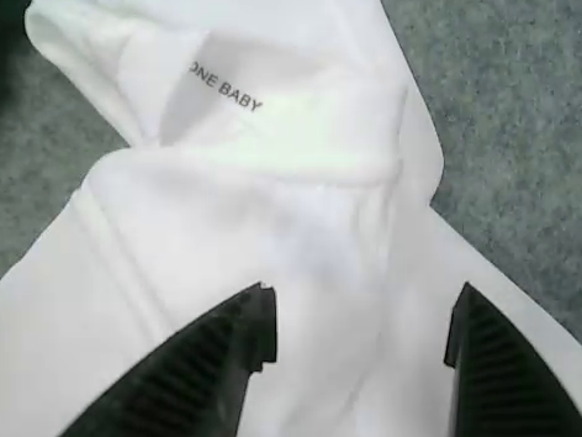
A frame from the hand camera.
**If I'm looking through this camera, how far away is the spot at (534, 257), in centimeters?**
18.7 cm

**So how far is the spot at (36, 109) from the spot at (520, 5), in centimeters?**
15.8 cm

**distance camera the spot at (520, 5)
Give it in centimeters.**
18.0 cm

